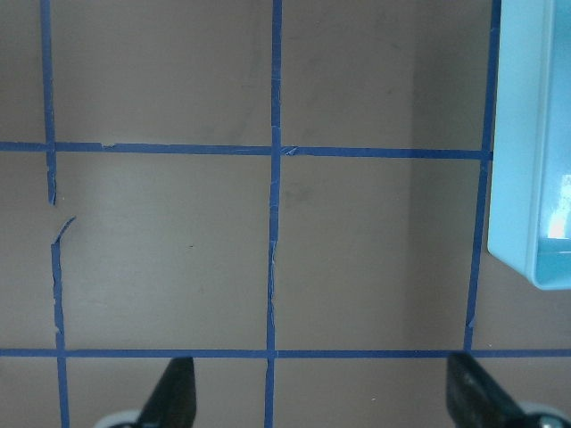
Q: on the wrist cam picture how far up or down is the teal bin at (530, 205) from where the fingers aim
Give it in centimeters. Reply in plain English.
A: In the tool frame, the teal bin at (530, 205)'s up/down displacement from the approach line is 3.9cm up.
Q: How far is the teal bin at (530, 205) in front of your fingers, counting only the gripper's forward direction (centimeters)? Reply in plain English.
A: Projected onto the approach axis, the distance from the fingertips to the teal bin at (530, 205) comes to 24.7cm.
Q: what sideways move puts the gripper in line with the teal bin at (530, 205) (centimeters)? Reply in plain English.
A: Relative to the jaws, the side-to-side position of the teal bin at (530, 205) is 22.2cm right.
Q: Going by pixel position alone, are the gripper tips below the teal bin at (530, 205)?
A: Yes.
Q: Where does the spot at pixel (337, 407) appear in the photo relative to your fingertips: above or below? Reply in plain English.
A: In the photo, the spot at pixel (337, 407) is below the fingertips.
